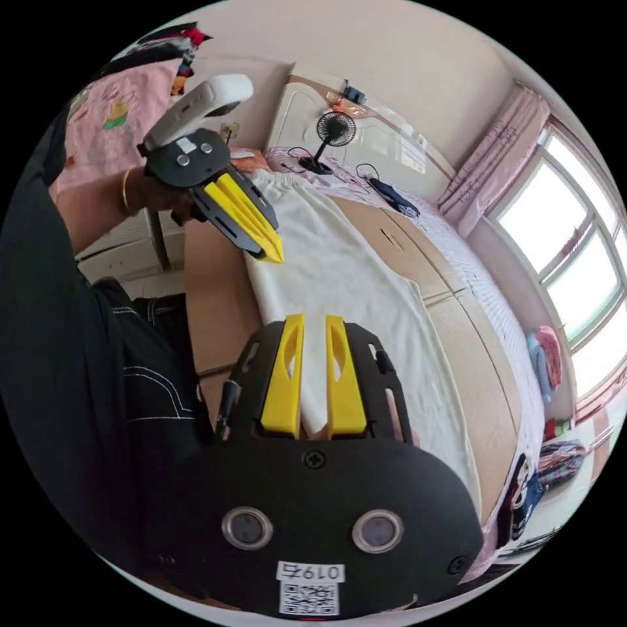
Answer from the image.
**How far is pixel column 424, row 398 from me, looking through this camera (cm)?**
Looks like 37.9 cm.

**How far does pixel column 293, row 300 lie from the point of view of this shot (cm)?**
About 38.4 cm from the camera.

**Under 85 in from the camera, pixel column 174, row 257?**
Yes.

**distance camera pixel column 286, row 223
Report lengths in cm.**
50.9 cm, roughly.

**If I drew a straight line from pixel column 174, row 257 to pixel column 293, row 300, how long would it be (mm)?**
Roughly 1296 mm in a straight line.

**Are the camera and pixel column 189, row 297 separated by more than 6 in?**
Yes.

